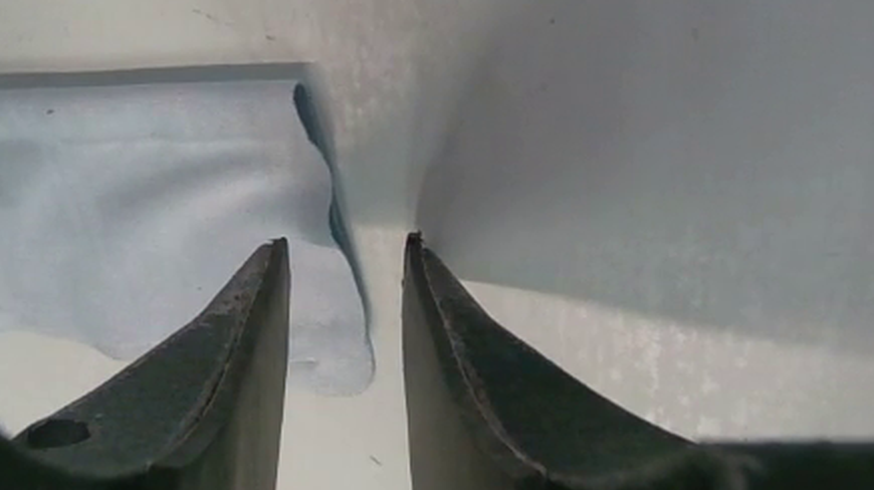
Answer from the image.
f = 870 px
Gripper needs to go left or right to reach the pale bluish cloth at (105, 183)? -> The pale bluish cloth at (105, 183)? left.
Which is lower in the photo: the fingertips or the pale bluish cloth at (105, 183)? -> The fingertips are lower in the photo.
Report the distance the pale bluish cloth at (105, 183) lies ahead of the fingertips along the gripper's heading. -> 31 mm ahead.
